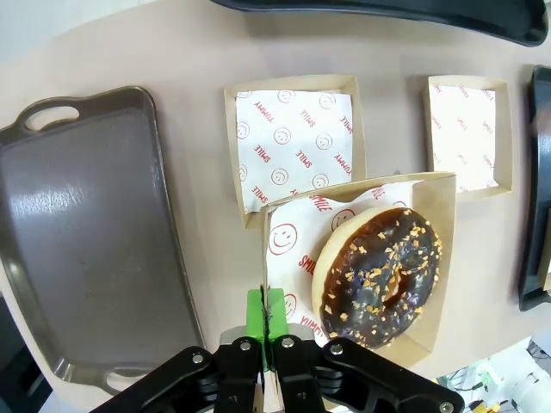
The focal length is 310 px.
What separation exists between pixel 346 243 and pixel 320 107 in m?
0.200

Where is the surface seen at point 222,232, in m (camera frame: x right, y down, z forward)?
(-0.059, 0.025, 0.344)

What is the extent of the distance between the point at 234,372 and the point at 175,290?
0.949 feet

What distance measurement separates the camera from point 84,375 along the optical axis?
0.378 metres

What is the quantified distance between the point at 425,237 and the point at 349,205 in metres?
0.053

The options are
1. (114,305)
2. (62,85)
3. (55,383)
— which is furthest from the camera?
(55,383)

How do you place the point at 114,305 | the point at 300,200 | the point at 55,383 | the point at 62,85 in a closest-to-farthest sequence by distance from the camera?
the point at 300,200 < the point at 62,85 < the point at 114,305 < the point at 55,383

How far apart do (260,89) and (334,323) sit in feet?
0.777

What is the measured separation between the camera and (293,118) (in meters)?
0.315

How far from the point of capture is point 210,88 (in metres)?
0.305

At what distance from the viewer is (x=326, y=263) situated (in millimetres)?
159

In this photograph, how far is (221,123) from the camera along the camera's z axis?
0.315 metres

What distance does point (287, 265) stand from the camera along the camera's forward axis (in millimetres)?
161

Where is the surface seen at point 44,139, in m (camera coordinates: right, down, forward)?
(-0.283, -0.086, 0.301)

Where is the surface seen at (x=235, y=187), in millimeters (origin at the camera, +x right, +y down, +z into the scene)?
(-40, -23, 310)

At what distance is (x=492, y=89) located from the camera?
1.041ft

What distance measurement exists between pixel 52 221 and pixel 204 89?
0.253 meters

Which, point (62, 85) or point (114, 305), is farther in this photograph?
point (114, 305)

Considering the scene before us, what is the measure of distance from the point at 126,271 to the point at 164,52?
0.843 feet

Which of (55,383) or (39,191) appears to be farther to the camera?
(55,383)

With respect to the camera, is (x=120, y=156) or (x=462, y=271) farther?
(x=462, y=271)

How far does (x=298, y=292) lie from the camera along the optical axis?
0.170 metres

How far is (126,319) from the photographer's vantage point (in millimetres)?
361
